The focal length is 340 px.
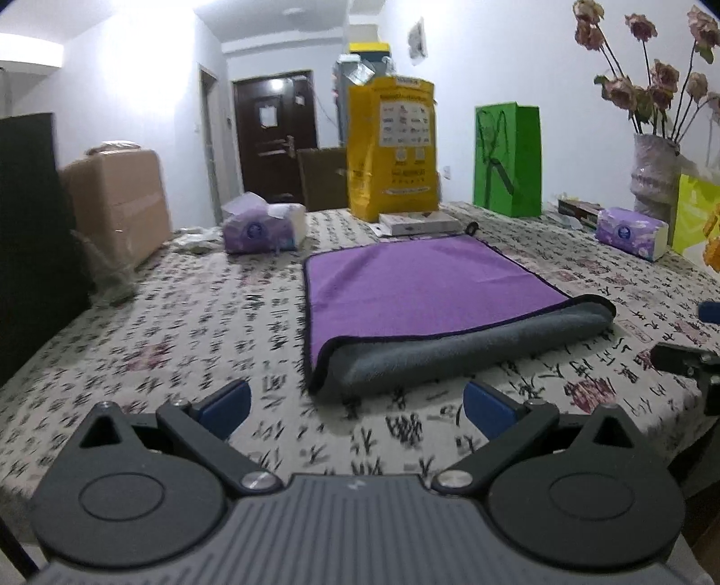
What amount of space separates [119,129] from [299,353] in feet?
10.369

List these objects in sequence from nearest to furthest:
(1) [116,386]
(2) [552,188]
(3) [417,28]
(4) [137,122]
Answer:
(1) [116,386] < (2) [552,188] < (3) [417,28] < (4) [137,122]

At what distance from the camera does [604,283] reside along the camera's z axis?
36.1cm

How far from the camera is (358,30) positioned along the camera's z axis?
2937 mm

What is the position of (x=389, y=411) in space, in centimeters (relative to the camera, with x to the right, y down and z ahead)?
(2.1, 7.4, 21.7)

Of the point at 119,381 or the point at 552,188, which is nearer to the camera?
the point at 119,381

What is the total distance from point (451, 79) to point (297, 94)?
10.500ft

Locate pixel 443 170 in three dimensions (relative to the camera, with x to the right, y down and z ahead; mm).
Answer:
(588, -888, 2133)

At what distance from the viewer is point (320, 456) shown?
0.185 meters

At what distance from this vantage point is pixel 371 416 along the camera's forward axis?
8.41 inches

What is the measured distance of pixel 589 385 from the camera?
20.9 centimetres

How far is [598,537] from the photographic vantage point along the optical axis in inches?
1.35

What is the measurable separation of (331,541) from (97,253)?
0.535 metres

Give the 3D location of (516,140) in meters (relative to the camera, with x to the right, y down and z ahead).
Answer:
(0.351, -0.353, 0.625)

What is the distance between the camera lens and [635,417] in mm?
168

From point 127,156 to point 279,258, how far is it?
37.5 centimetres

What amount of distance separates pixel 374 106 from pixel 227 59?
186.83 inches

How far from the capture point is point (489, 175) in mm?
747

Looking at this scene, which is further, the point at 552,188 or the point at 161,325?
the point at 552,188

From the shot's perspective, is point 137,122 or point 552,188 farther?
point 137,122

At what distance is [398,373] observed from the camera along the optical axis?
232mm

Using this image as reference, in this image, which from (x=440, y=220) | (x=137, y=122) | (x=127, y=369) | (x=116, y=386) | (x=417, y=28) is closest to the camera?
(x=116, y=386)

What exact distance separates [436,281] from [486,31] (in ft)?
5.030
